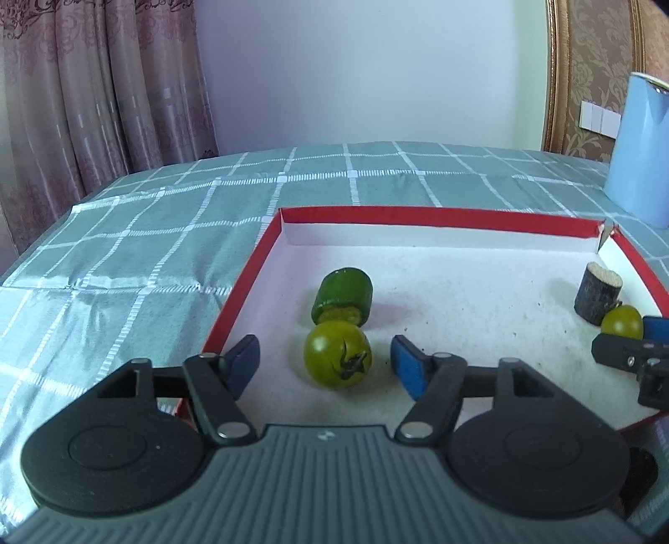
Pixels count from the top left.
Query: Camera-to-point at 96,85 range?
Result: 56.2 cm.
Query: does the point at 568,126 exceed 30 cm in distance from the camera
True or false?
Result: true
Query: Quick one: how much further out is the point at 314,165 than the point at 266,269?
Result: Close to 21.8 cm.
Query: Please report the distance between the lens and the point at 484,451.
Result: It's roughly 4.9 cm from the lens.
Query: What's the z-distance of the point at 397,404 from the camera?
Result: It's roughly 14.3 cm from the lens.
